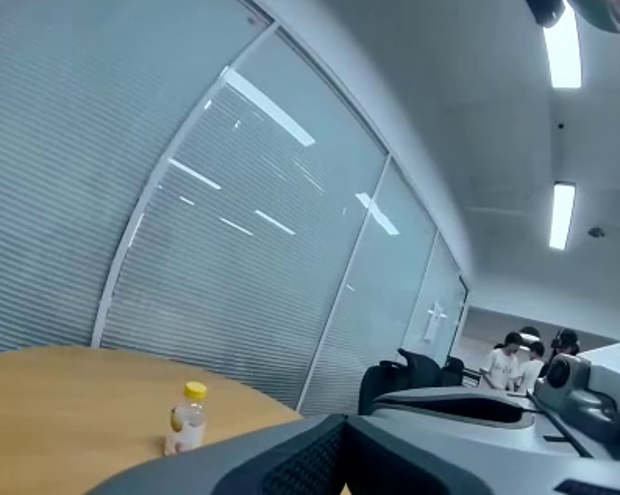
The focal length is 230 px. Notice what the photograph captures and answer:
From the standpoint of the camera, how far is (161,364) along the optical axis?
0.767m

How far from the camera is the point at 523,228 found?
2987mm

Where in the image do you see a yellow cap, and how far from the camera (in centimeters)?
[195, 391], 37.7 centimeters

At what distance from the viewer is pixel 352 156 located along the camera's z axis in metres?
1.520

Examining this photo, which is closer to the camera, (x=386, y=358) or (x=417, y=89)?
(x=386, y=358)

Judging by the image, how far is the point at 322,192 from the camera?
137.5cm

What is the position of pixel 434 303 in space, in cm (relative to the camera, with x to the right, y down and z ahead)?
(147.6, 62.7, 248.7)

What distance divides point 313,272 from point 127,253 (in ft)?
2.942

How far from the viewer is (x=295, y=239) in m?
1.268

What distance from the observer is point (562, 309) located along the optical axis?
7.891 ft

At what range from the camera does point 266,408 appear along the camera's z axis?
712 mm

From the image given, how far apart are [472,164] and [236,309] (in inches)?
128.93

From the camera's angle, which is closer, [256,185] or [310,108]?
[256,185]

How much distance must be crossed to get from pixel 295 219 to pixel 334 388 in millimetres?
1166

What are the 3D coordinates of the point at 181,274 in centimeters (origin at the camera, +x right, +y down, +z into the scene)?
(-52.6, 9.1, 92.9)

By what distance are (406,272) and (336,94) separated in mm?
1498

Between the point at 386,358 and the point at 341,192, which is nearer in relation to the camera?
the point at 341,192

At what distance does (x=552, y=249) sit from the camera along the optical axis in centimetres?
284.3
